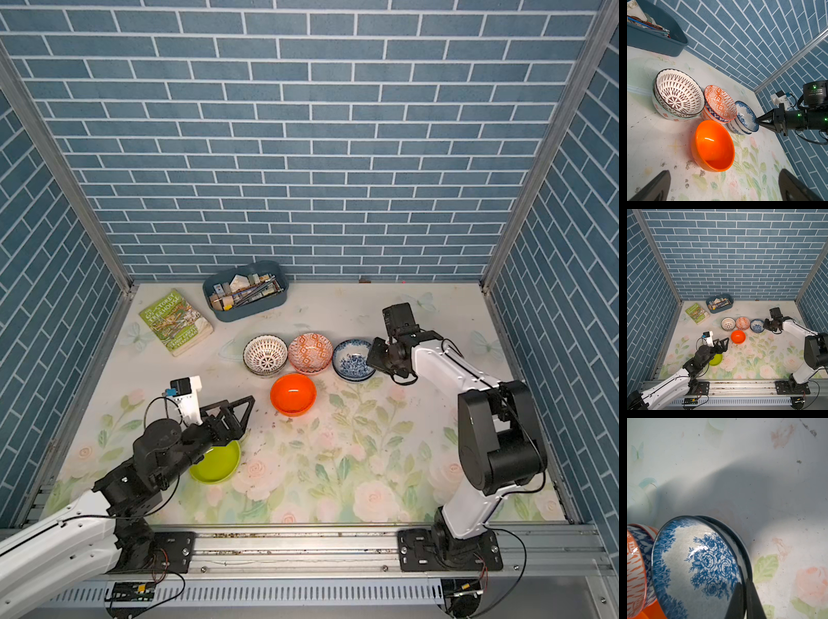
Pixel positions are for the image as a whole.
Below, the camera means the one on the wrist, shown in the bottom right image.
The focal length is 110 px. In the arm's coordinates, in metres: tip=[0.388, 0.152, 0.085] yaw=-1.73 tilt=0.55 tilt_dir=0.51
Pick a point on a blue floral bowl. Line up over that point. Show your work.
Blue floral bowl: pixel (704, 557)
Going straight down, the gripper lands at: (760, 557)
Error right in the picture ~ -0.070 m
Error up in the picture ~ 0.003 m
Picture right, in the arm's axes = (cos(yaw), sin(yaw)) = (cos(-1.73), sin(-1.73)) = (-0.159, -0.987)
Picture up, in the arm's axes = (-sin(yaw), cos(yaw)) = (0.987, -0.159)
Move = error right * picture right + error up * picture up = -0.070 * (-0.159, -0.987) + 0.003 * (0.987, -0.159) = (0.014, 0.069) m
Goal = tip + move = (0.388, 0.152) + (0.014, 0.069) = (0.402, 0.221) m
Length of the move = sqrt(0.014**2 + 0.069**2) = 0.070 m
Lined up before moving (within 0.02 m)? 0.070 >= 0.02, so no
